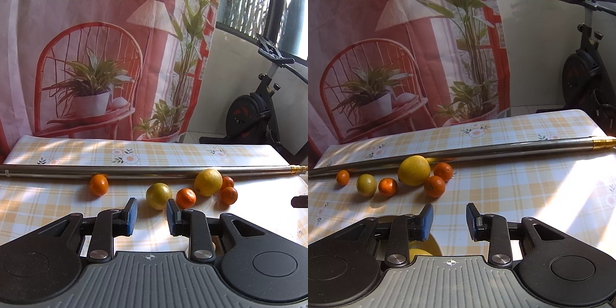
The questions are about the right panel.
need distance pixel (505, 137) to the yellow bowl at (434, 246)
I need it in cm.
~28.2 cm

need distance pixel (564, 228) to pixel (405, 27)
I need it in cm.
~77.2 cm

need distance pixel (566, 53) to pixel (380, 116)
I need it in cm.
~135.7 cm

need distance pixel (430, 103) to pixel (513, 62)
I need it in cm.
~78.5 cm

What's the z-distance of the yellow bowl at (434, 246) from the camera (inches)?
~8.6 in

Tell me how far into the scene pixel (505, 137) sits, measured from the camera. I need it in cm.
~39.9 cm

